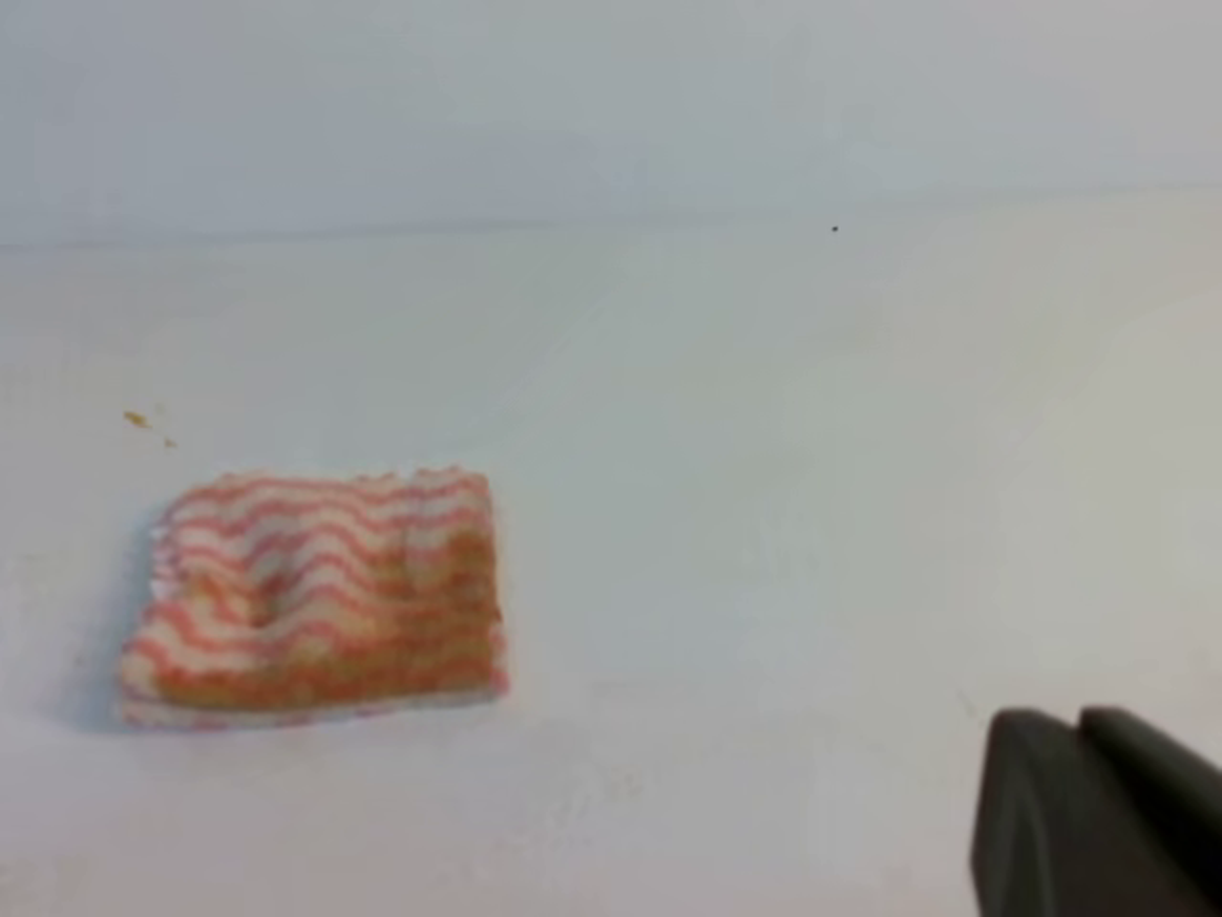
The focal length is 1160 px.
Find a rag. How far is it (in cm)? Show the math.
Position in the image: (319, 595)
Endpoints: (146, 603), (497, 585)
Size in pixels = sqrt((497 - 146)**2 + (603 - 585)**2) = 351 px
True size ~ 10.5 cm
Depth = focal length * true size / size in pixels = 1160 * 10.5 / 351 = 34.7 cm
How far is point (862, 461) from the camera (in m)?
0.454
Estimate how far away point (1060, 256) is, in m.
0.605
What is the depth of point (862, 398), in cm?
49.0
